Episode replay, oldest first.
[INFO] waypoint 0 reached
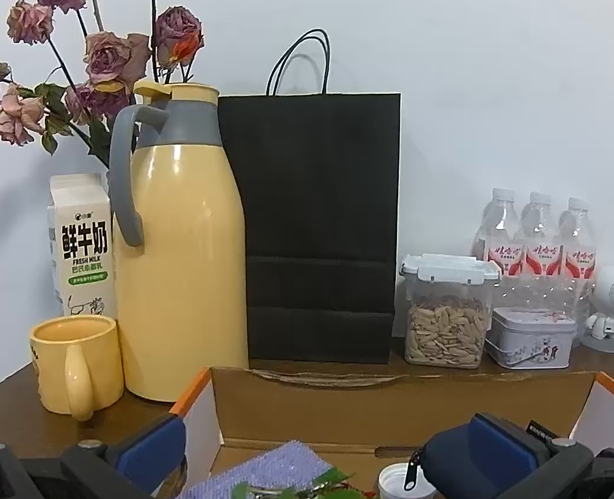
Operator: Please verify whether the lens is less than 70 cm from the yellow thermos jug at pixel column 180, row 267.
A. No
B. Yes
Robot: B. Yes
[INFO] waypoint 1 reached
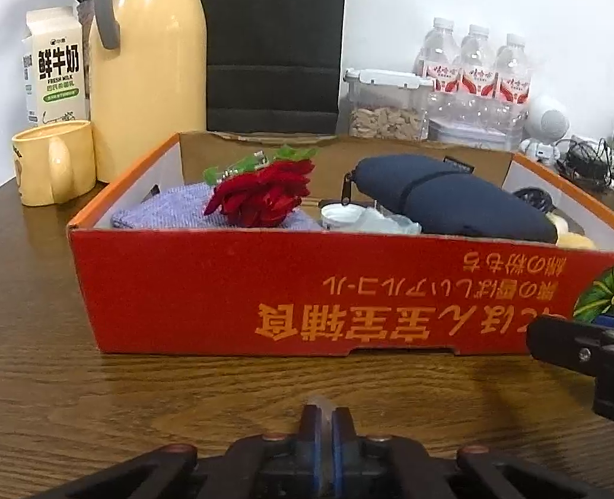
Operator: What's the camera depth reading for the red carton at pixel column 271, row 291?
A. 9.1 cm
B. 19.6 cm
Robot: B. 19.6 cm
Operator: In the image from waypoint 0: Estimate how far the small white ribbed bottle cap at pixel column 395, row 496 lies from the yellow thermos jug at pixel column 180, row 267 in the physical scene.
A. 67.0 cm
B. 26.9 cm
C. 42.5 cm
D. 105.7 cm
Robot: B. 26.9 cm
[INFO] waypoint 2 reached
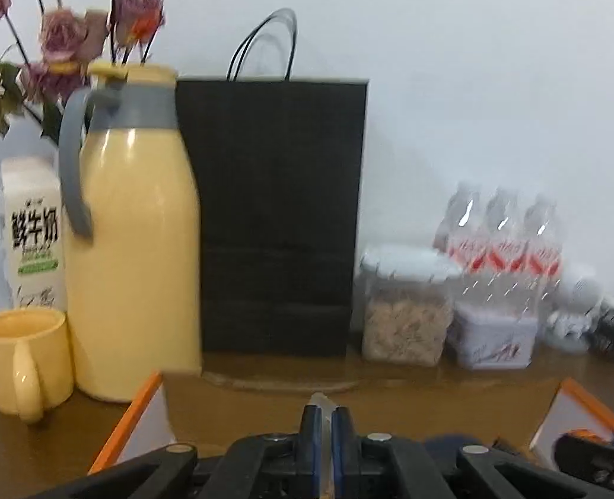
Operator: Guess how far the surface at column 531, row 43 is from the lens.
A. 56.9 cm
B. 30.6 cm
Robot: A. 56.9 cm
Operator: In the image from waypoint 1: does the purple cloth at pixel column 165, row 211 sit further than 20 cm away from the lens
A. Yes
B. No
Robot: A. Yes
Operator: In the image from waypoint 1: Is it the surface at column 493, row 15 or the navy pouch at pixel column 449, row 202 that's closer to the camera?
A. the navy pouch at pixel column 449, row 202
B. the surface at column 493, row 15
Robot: A. the navy pouch at pixel column 449, row 202
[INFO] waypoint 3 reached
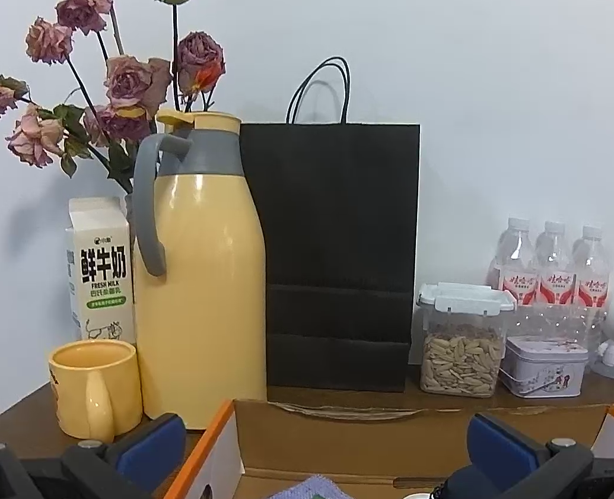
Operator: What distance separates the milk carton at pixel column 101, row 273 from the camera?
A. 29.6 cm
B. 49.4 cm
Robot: B. 49.4 cm
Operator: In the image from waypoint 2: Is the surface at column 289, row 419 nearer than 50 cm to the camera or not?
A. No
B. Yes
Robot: B. Yes
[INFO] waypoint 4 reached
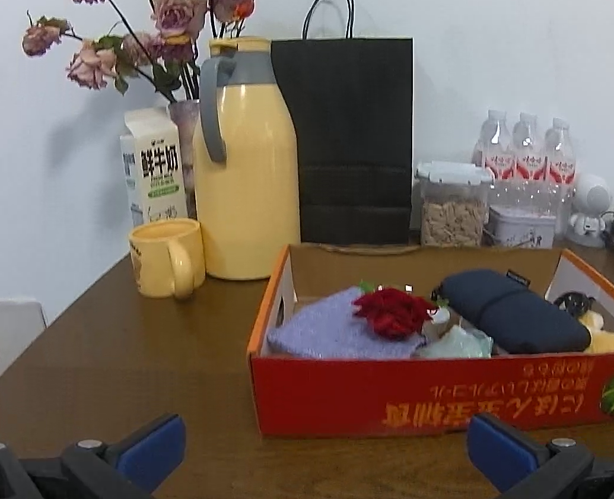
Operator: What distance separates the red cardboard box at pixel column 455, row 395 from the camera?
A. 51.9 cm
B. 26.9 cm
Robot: B. 26.9 cm
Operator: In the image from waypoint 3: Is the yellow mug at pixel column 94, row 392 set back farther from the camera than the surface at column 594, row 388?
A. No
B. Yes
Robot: A. No
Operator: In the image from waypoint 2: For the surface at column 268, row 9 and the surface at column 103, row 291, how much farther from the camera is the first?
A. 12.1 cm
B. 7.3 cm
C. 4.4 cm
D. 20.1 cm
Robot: D. 20.1 cm
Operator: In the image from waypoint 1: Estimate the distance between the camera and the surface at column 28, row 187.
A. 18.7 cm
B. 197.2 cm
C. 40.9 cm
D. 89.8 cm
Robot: C. 40.9 cm
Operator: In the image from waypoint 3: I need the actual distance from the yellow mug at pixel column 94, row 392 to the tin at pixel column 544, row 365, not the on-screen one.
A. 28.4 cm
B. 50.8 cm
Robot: B. 50.8 cm
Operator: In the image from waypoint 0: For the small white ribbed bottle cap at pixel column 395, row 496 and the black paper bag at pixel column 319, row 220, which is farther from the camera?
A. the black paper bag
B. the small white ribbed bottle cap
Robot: A. the black paper bag
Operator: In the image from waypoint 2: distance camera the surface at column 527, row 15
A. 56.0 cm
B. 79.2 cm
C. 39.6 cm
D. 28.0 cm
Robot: A. 56.0 cm
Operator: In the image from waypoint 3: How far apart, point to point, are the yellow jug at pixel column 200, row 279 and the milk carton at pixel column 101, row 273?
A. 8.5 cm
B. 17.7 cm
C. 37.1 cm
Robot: B. 17.7 cm
